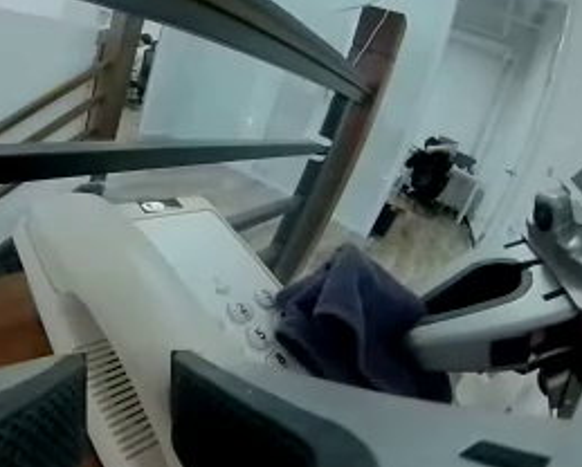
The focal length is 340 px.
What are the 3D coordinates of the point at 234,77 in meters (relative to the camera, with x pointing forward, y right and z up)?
(3.860, -0.570, 1.876)

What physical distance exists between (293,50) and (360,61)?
84.4 centimetres

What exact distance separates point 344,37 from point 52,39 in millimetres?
3061

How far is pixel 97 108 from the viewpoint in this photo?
1.862 m

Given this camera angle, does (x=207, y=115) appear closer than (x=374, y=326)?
No

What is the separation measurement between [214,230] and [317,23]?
13.376 feet

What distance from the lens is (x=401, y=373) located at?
0.229 m

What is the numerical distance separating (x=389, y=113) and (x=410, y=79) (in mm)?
394

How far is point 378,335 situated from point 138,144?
32.2cm

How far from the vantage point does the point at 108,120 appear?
6.377 feet

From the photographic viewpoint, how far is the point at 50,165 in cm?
25.7

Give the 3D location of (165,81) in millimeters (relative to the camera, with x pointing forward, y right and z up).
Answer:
(4167, -1597, 2114)

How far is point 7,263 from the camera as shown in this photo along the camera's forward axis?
5.457 ft

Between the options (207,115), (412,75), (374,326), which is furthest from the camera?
(207,115)

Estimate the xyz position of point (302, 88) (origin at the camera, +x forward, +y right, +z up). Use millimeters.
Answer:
(3734, 199, 1583)

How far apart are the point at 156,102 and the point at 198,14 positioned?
15.146 ft

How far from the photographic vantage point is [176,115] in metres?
4.248

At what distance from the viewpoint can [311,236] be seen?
135.2 centimetres

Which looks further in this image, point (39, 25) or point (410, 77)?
point (410, 77)

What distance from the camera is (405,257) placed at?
354.7 cm

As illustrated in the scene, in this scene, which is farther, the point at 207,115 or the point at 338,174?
the point at 207,115

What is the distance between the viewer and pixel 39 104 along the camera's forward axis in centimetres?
146.3

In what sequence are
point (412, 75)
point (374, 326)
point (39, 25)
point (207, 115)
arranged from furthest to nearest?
point (207, 115) > point (412, 75) > point (39, 25) > point (374, 326)
